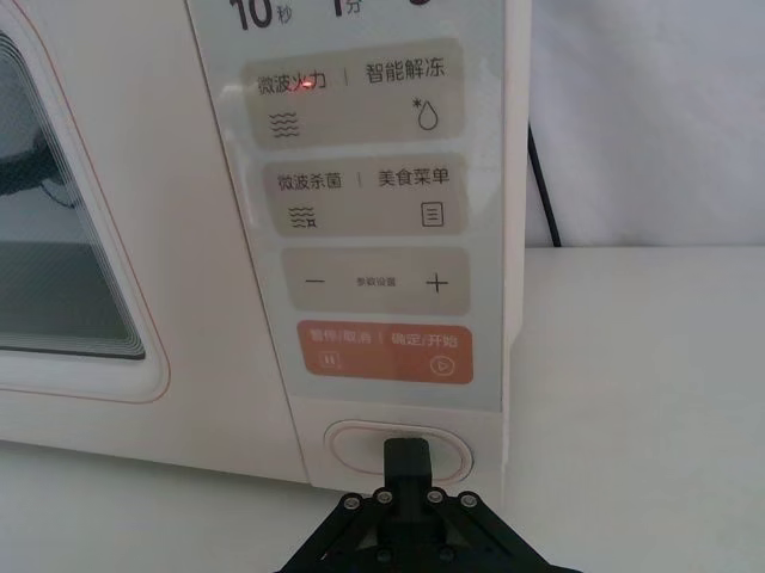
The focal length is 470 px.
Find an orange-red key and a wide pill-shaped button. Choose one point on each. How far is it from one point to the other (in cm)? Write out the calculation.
Orange-red key: at (385, 353), depth ≈ 15.5 cm
Wide pill-shaped button: at (355, 451), depth ≈ 18.1 cm
Difference in the image plane ≈ 4.3 cm
Depth difference = 18.1 − 15.5 = 2.6 cm
Straight-line distance = √(difference in the image plane² + depth difference²) = √(4.3² + 2.6²) = 5.0 cm
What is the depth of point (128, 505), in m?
0.220
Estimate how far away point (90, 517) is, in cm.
21.7
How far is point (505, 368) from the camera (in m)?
0.149
